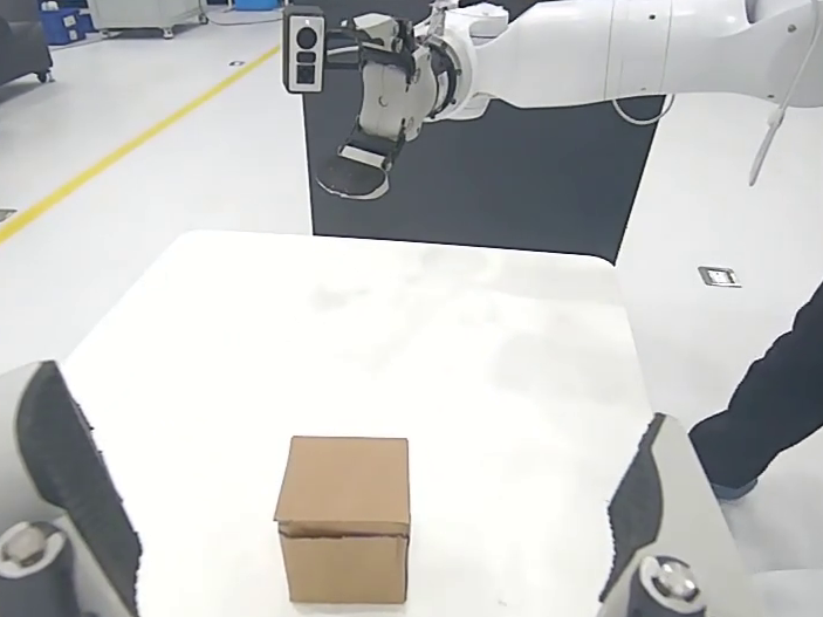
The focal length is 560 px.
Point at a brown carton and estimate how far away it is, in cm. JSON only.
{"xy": [342, 504], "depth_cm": 34.5}
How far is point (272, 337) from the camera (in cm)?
61.9
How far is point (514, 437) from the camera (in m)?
0.498
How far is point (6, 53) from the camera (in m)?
3.607
